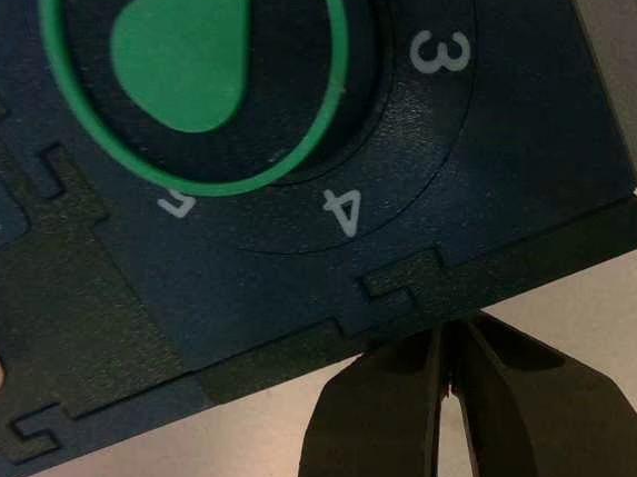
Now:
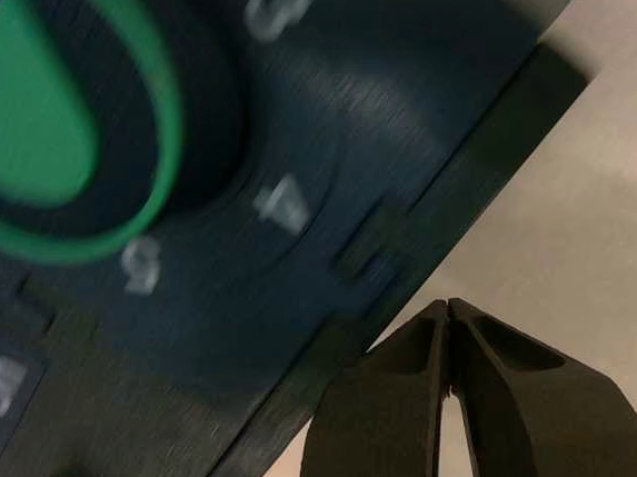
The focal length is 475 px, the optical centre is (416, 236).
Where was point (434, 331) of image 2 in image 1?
on the gripper
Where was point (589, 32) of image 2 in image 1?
out of view
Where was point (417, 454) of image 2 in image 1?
on the gripper
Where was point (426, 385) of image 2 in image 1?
on the gripper
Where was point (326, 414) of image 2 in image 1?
on the gripper
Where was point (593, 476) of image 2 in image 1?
on the gripper
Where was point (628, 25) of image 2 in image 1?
out of view
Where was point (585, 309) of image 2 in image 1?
out of view
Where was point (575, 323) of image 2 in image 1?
out of view
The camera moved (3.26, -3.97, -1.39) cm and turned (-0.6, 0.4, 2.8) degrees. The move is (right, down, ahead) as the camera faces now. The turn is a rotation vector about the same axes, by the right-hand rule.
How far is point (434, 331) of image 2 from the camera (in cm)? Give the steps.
In image 1: it moves with the camera, so can't triangulate
Estimated depth ~ 11.0 cm
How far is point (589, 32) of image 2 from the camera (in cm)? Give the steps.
In image 1: out of view, so can't triangulate
Estimated depth ~ 15.1 cm
